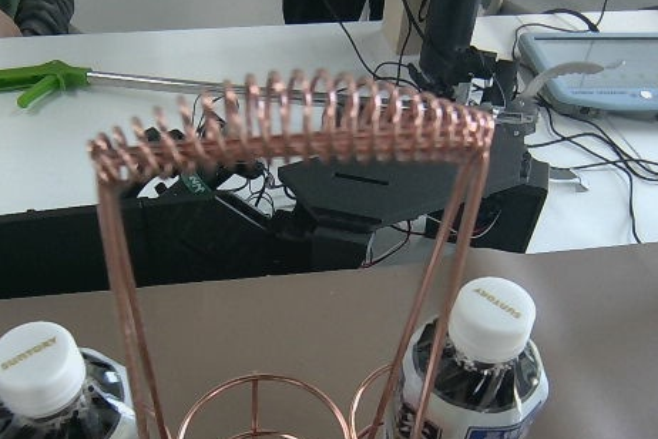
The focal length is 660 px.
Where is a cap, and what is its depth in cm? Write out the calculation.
Location: (36, 367)
Edge pixels: (17, 326), (55, 411)
Size in pixels = √((55 - 17)² + (411 - 326)²) = 93 px
Physical size ≈ 3.3 cm
Distance from the camera = focal length × physical size / size in pixels = 660 × 3.3 / 93 = 23.4 cm
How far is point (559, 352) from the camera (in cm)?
51.6
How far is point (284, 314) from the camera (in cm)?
53.4
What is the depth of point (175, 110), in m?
0.922
